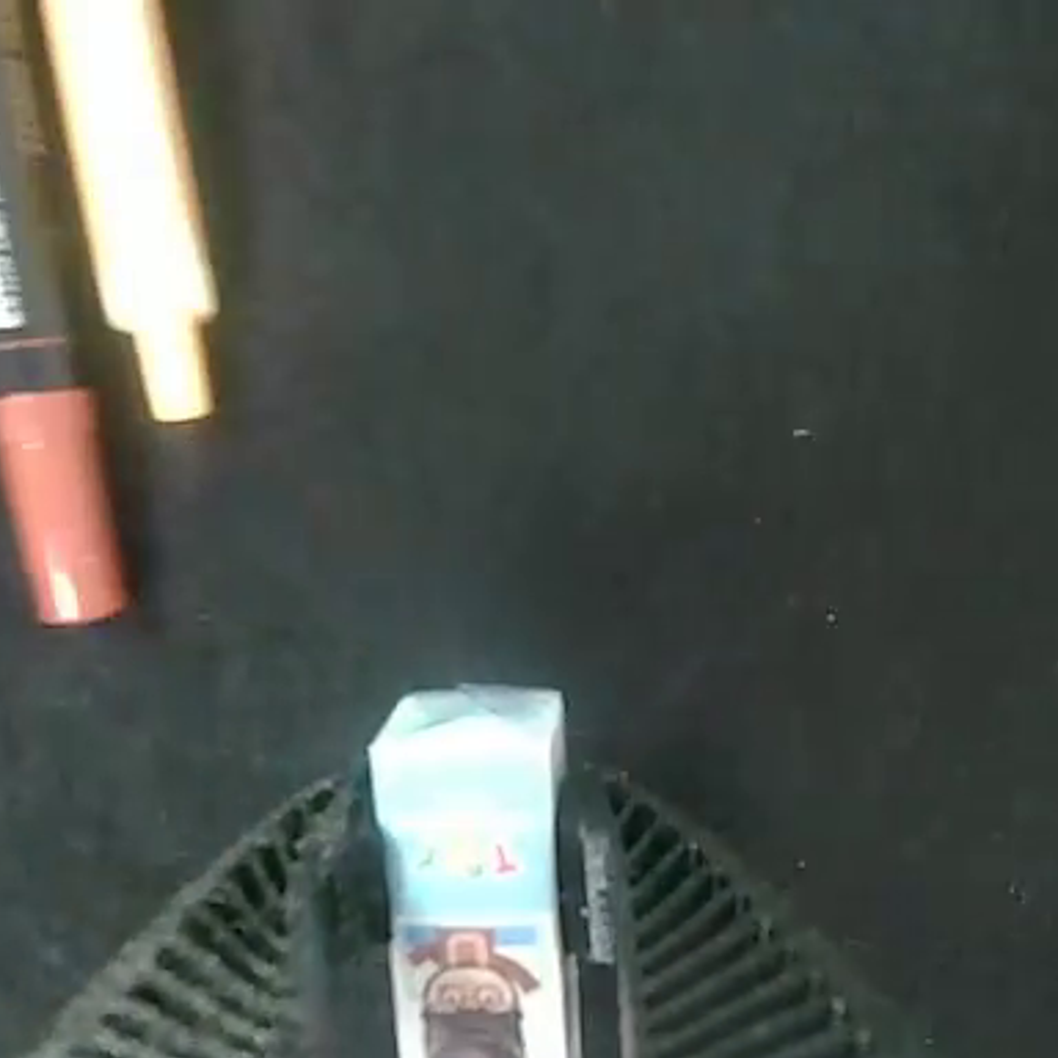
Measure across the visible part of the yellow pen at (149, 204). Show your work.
Actual size ≈ 1.2 cm
Endpoints: (81, 217), (197, 195)
Size in the image = √((197 - 81)² + (217 - 195)²) = 118 px
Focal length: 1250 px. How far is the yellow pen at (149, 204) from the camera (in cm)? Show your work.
Distance from the camera = focal length · actual size / size in the image = 1250 · 1.2 / 118 = 12.7 cm
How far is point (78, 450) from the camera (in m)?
0.135
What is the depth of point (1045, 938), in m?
0.169
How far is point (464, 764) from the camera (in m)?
0.119
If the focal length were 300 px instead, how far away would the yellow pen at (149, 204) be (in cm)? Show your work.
Distance from the camera = focal length · actual size / size in the image = 300 · 1.2 / 118 = 3.1 cm
